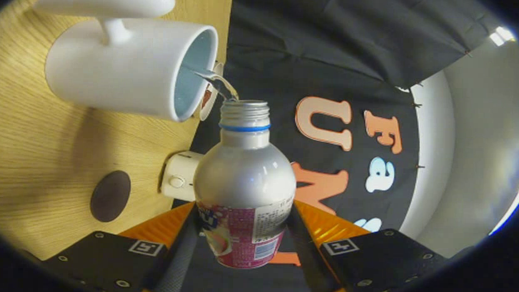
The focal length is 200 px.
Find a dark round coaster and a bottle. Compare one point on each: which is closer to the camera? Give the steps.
Dark round coaster: at (112, 191), depth ≈ 22.3 cm
Bottle: at (246, 184), depth ≈ 10.0 cm
Depths: 10.0 < 22.3
Closer to the camera: bottle
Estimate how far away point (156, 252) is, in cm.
6.8
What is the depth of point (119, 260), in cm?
5.6
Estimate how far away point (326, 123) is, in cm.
82.0
